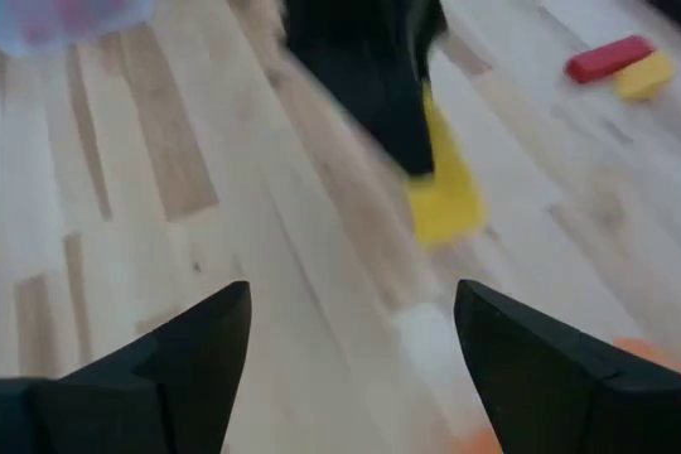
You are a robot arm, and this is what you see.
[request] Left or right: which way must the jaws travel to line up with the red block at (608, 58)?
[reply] Right
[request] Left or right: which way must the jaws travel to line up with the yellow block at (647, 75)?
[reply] Right
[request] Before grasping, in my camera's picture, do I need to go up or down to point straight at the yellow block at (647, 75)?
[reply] Up
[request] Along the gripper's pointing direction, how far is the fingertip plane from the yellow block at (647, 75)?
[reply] 0.294m
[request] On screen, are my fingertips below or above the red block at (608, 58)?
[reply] Below
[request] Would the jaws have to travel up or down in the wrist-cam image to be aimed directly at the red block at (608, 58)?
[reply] Up
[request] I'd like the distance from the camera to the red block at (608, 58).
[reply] 0.379m
